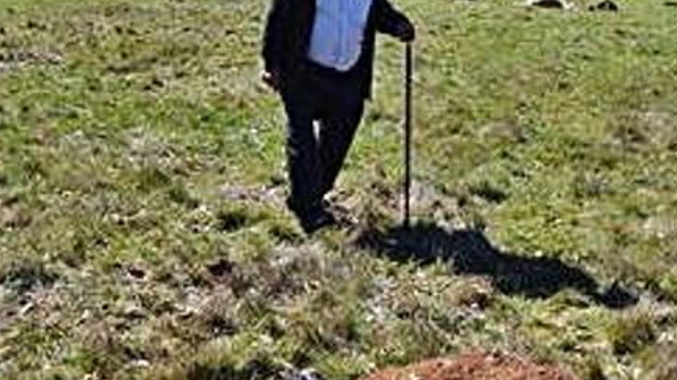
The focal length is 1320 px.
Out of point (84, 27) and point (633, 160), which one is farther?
point (84, 27)

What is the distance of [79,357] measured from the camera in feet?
19.3

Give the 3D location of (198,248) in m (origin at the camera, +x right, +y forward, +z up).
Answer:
(-0.83, 7.79, -0.35)

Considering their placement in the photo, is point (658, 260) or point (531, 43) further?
point (531, 43)

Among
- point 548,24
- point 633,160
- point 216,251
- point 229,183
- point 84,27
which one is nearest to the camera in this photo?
point 216,251

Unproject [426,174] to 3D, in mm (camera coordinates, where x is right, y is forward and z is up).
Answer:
(667, 10143, 120)

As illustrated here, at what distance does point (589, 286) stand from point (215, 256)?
212cm

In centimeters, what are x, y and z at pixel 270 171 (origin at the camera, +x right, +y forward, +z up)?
(-51, 991, 14)

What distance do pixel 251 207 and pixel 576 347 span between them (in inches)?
113

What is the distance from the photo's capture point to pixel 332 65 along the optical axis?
8306 millimetres

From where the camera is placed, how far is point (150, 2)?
71.4 ft

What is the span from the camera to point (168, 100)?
496 inches

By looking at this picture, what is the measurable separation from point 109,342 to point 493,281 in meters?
2.40

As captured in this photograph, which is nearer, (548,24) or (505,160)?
(505,160)

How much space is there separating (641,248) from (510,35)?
12.0m

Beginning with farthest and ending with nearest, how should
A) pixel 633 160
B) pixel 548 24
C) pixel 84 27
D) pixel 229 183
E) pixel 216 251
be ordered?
pixel 548 24
pixel 84 27
pixel 633 160
pixel 229 183
pixel 216 251

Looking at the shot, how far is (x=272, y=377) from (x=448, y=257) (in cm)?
222

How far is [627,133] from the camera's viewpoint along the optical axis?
1224 cm

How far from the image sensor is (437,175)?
10087 mm

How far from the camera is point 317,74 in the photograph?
835 cm

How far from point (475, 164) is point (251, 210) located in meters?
2.57

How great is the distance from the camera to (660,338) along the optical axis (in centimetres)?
670

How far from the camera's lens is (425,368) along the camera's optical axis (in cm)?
503
